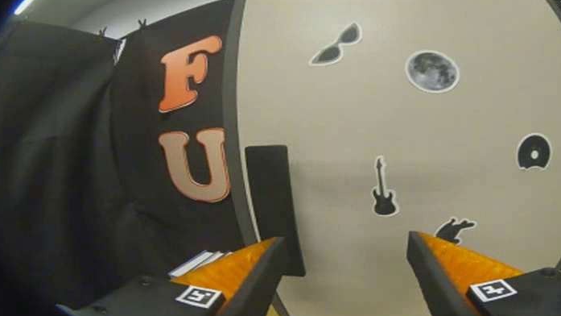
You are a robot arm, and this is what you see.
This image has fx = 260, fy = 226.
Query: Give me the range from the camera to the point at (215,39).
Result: That's 37.5 in.
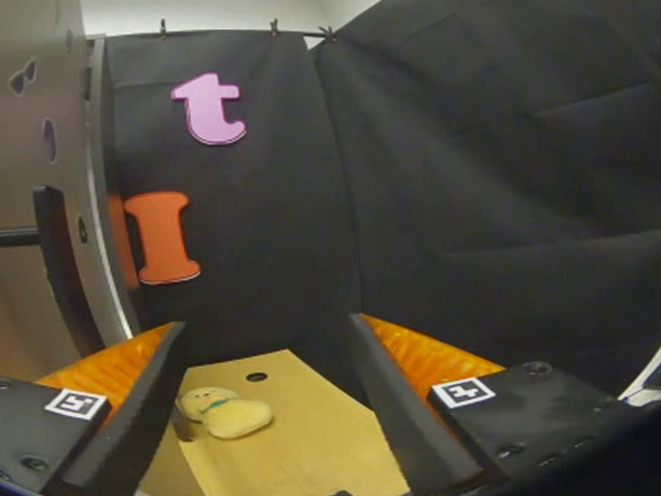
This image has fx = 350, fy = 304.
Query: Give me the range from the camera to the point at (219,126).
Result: That's 35.5 in.
